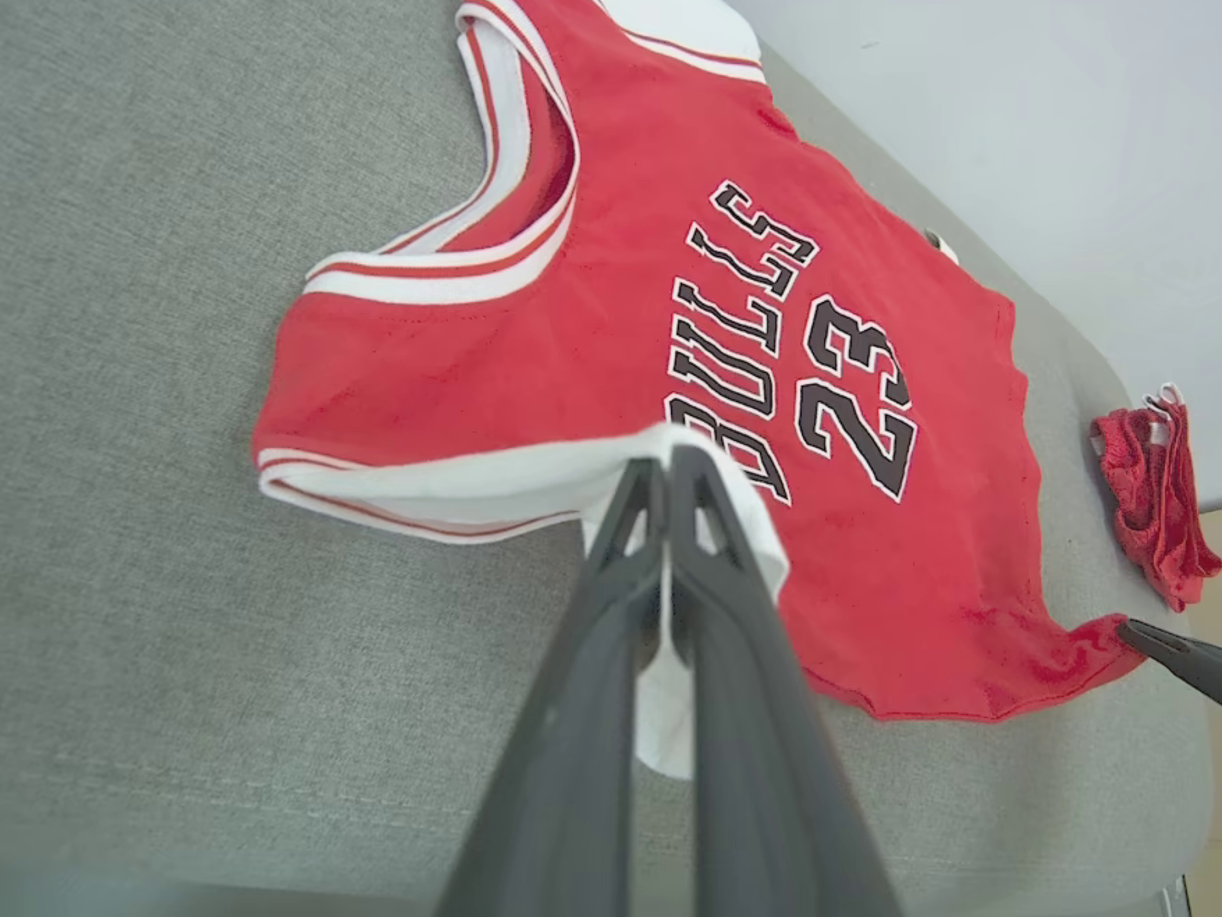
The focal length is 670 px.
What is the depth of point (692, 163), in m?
0.305
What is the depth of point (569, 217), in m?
0.248
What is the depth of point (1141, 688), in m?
0.473
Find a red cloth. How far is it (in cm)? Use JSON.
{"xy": [1154, 500], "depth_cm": 49.1}
